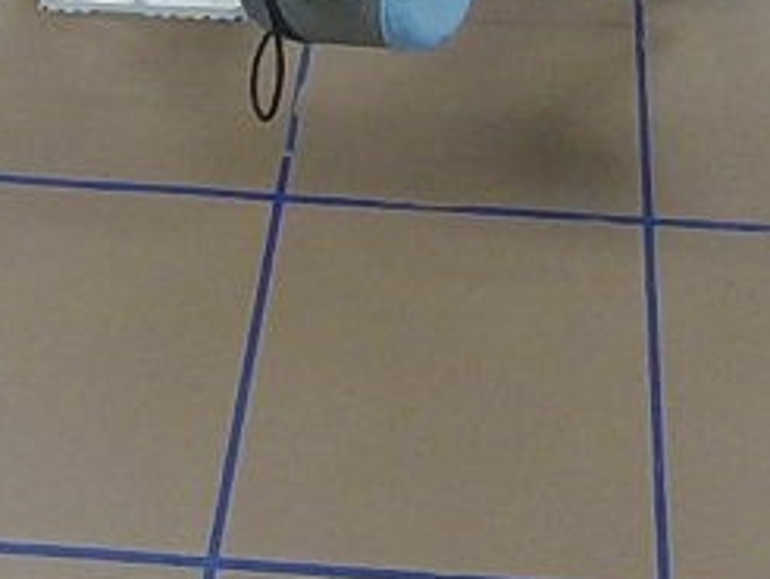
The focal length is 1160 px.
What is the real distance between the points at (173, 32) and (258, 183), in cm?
26.1
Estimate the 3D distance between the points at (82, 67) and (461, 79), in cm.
44.5
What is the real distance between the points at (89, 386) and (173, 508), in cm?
15.6
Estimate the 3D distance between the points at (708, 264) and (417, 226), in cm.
30.8
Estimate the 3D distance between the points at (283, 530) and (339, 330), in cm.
21.2
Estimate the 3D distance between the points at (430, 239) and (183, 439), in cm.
32.7
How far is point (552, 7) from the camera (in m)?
1.420
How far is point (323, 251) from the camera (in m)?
1.214
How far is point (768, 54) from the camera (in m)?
1.395
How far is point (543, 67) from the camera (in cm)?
136.7
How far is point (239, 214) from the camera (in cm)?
123.6
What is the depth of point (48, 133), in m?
1.305
